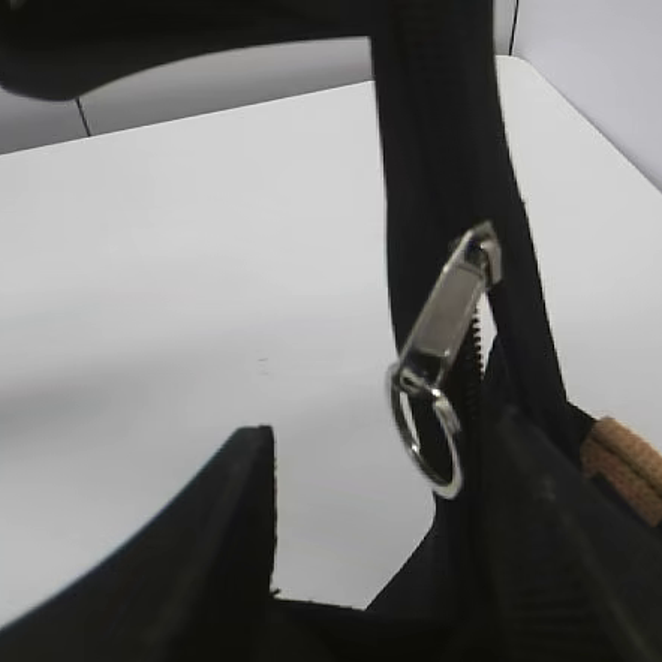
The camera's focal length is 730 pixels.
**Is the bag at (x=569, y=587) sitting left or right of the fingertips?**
Right

